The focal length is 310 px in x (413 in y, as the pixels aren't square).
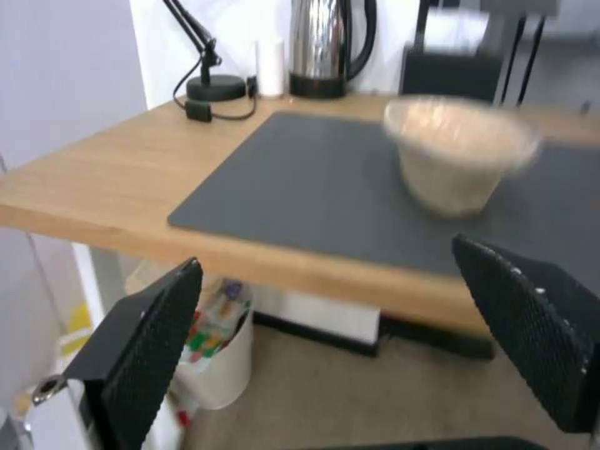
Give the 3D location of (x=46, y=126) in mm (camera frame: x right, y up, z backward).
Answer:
(-664, 199, -788)

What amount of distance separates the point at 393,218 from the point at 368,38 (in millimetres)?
533

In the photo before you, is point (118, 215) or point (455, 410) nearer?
point (118, 215)

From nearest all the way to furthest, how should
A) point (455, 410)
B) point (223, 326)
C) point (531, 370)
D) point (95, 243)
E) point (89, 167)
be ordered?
point (531, 370) → point (95, 243) → point (89, 167) → point (223, 326) → point (455, 410)

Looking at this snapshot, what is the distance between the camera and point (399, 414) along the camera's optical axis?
99.6 cm

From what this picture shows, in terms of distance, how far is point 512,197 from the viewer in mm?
347

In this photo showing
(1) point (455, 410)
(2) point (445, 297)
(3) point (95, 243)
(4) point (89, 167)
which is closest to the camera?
(2) point (445, 297)

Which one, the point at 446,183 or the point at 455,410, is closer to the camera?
the point at 446,183

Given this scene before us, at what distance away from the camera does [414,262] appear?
256 millimetres

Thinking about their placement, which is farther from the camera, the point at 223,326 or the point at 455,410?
the point at 455,410

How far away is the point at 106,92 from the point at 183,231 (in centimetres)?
83.9

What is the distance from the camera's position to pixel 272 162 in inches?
16.39

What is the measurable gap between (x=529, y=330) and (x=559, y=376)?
0.01 metres

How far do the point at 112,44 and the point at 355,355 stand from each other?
1121 mm

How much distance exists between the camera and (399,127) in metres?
0.38

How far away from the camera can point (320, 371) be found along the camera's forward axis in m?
1.10

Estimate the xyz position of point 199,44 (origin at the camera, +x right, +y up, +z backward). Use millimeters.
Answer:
(-230, 315, -692)

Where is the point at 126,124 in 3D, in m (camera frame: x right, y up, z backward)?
(-0.313, 0.141, -0.545)

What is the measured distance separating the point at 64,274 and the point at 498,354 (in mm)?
1555

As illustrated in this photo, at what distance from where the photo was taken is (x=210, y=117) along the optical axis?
0.56 m

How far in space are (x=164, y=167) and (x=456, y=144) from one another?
0.39 meters

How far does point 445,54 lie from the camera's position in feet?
2.13

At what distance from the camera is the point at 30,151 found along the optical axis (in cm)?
76.7
